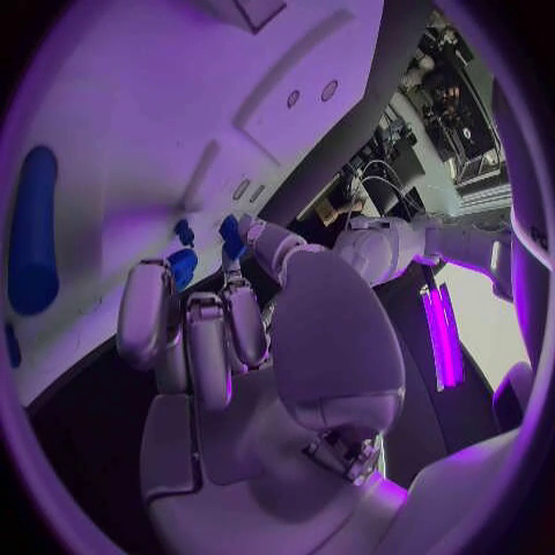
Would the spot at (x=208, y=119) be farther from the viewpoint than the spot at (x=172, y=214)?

No

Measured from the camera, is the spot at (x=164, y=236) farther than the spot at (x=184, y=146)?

Yes

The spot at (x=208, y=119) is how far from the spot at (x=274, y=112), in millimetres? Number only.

53

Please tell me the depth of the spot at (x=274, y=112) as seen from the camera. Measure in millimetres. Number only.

94

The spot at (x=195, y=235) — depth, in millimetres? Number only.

163

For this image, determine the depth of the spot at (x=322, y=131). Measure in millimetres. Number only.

170

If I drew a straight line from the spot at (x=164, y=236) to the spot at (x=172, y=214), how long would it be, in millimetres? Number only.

22

